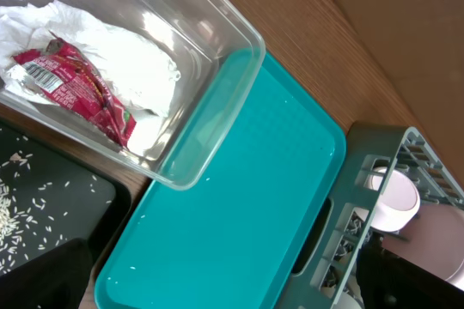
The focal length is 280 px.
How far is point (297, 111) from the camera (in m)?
0.467
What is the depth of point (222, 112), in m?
0.305
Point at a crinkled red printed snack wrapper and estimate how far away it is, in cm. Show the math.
Pixel: (64, 74)
Opposite edges: (65, 108), (92, 65)
Apparent size = √((92 - 65)² + (108 - 65)²) = 51 px
True size ≈ 4.9 cm
Distance from the camera = focal length · true size / apparent size = 280 · 4.9 / 51 = 26.9 cm
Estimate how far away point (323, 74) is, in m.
0.496
